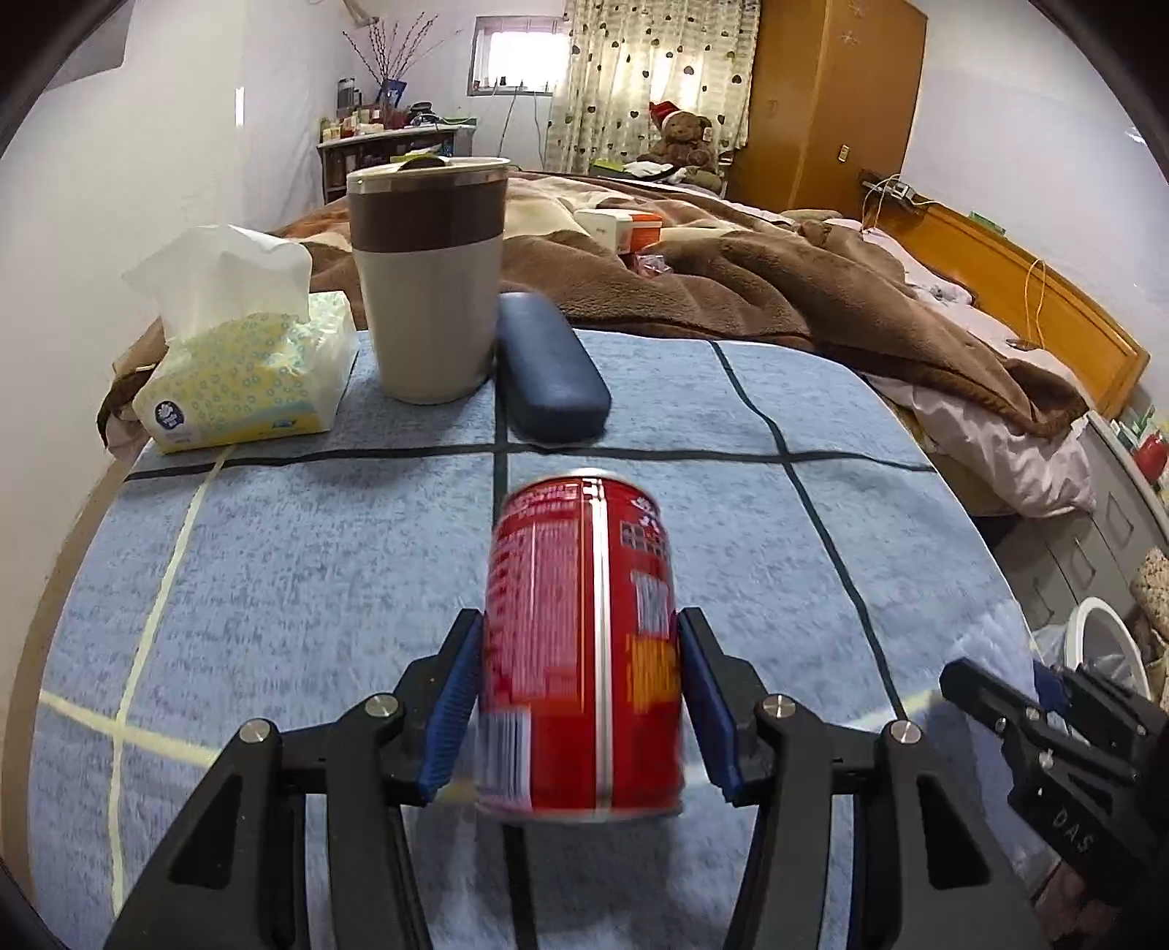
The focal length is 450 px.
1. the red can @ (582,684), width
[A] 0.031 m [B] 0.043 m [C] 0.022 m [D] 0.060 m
B
